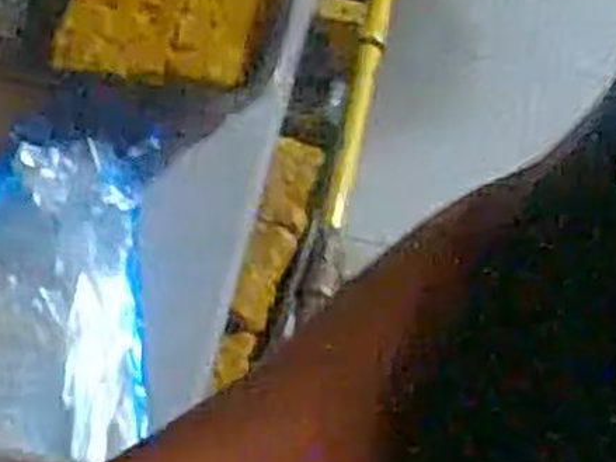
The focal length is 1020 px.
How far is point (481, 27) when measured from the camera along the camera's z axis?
1.842 meters

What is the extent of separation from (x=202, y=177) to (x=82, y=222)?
0.276 feet

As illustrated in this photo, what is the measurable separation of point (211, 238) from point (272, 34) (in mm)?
162

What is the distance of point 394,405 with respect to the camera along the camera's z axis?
45.3 centimetres

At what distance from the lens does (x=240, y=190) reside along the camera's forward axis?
66.1 cm

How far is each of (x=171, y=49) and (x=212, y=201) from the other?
11.3 cm

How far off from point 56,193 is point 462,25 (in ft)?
4.362

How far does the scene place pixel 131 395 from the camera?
22.99 inches

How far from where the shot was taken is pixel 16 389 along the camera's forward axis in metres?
0.573

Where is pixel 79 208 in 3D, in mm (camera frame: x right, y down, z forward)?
(-141, -14, 616)

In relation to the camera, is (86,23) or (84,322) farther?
(86,23)

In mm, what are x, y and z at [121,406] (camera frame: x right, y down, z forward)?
(-108, 101, 581)

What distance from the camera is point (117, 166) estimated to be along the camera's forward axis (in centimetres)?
63.3

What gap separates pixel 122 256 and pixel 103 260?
13mm

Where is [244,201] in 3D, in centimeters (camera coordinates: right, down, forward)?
(-4.2, -1.9, 66.5)

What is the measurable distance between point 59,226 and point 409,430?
26.8cm

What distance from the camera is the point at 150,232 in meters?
0.628

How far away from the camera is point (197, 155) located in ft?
2.141

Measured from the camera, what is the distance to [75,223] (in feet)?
2.012
